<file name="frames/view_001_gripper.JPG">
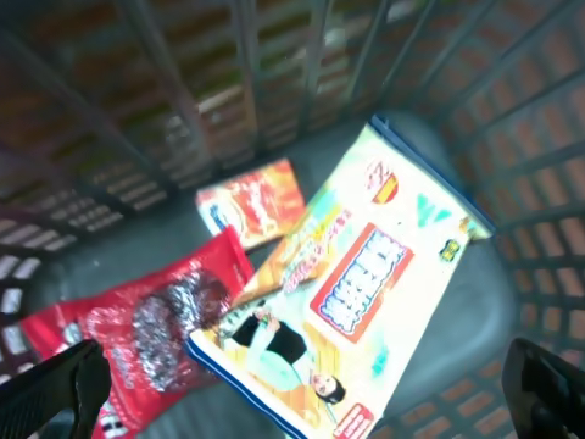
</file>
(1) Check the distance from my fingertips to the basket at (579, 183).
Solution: I estimate 0.220 metres.
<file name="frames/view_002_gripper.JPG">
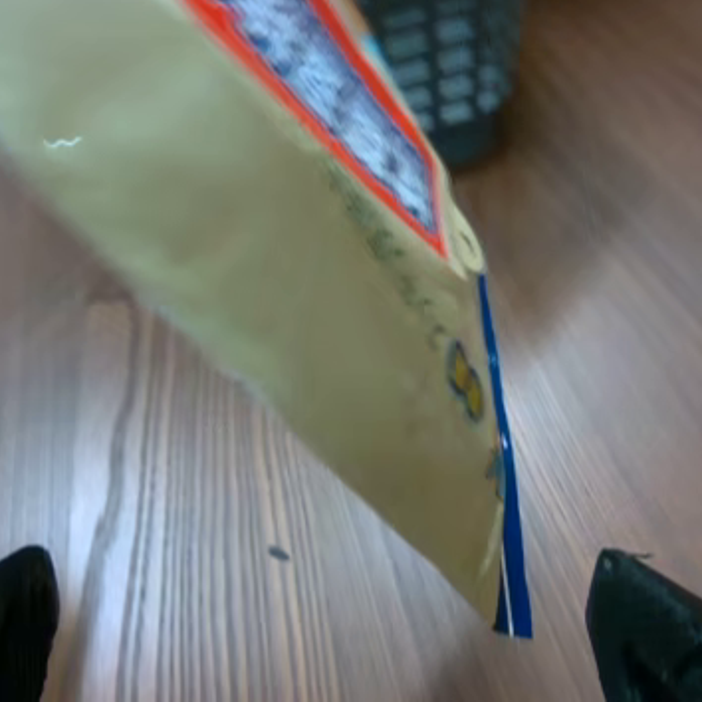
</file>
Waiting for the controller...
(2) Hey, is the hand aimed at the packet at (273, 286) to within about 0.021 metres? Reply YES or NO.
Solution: NO
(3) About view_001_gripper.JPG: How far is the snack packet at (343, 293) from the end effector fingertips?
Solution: Roughly 0.190 metres.
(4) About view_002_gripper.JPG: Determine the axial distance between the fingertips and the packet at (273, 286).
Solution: Around 0.027 metres to go.
